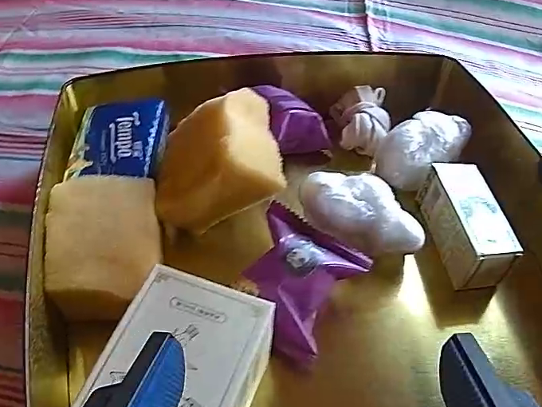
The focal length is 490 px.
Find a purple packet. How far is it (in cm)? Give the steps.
Position in the image: (296, 124)
Edges: (280, 88), (309, 153)
Size in pixels = √((309 − 280)² + (153 − 88)²) = 71 px
Real size ≈ 4.5 cm
Distance from the camera = focal length × real size ÷ size in pixels = 490 × 4.5 ÷ 71 = 31.1 cm
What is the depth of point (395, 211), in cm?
23.8
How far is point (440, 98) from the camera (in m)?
0.357
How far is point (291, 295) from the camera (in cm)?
21.0
